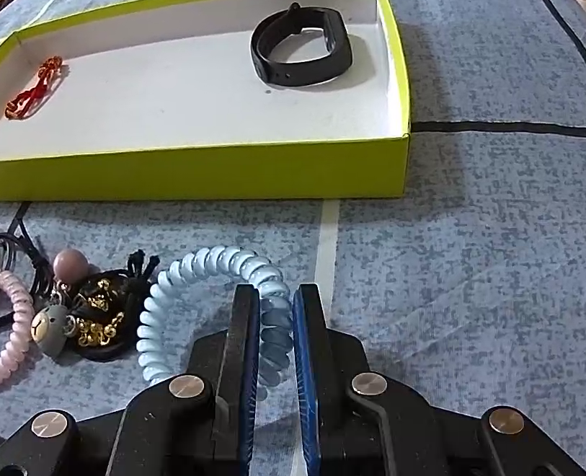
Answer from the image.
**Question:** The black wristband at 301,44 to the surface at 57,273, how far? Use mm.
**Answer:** Approximately 184 millimeters.

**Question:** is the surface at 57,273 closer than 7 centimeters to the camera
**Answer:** nope

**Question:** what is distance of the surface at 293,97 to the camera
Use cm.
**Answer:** Close to 21.6 centimeters.

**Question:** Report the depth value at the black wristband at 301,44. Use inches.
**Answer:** I'd say 9.6 inches.

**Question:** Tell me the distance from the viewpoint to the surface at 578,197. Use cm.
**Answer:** Roughly 16.0 centimeters.

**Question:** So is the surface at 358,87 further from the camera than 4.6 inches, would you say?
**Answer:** yep

